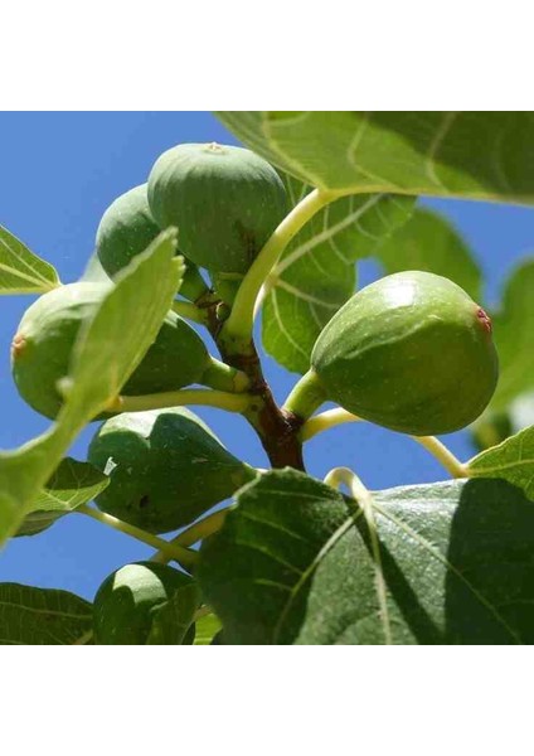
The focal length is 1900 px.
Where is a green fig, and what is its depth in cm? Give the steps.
Pixel: (59, 340)
Edge pixels: (14, 343), (223, 368)
Apparent size = √((223 - 14)² + (368 - 343)²) = 210 px
Physical size ≈ 5.7 cm
Depth = focal length × physical size / apparent size = 1900 × 5.7 / 210 = 51.6 cm
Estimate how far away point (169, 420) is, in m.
0.57
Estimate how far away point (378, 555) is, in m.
0.50
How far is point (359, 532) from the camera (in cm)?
50.8
